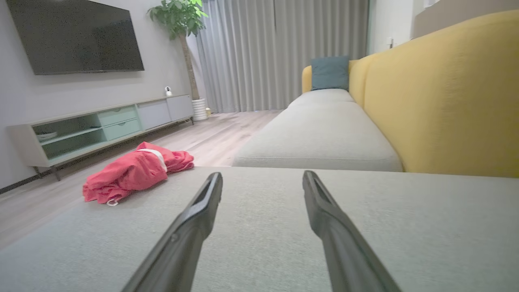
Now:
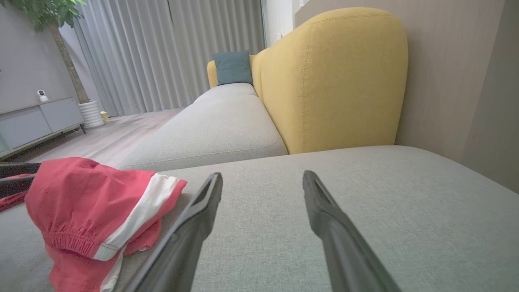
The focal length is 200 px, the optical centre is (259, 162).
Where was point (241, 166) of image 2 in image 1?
[365, 177]
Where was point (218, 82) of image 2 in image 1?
[312, 87]
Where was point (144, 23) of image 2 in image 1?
[251, 32]
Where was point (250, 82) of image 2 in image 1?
[346, 89]
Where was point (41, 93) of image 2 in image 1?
[167, 89]
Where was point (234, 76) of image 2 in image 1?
[330, 81]
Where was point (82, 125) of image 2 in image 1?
[191, 117]
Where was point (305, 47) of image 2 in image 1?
[457, 55]
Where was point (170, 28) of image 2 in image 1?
[272, 35]
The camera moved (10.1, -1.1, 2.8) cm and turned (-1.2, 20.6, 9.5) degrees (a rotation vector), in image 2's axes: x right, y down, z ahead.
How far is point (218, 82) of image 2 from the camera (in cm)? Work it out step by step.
Match in image 1: (312, 87)
Lens distortion: small
Corrected for the turn = (312, 87) rotated by (1.2, -20.6, -9.5) degrees = (226, 82)
Parallax in x = 226 - 218 = 8 px, too small to triangulate
Depth by eye: about 263.0 cm
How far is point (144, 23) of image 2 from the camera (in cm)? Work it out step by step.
Match in image 1: (251, 32)
Lens distortion: small
Corrected for the turn = (251, 32) rotated by (1.2, -20.6, -9.5) degrees = (149, 21)
Parallax in x = 149 - 144 = 5 px, too small to triangulate
Depth by eye: about 306.4 cm
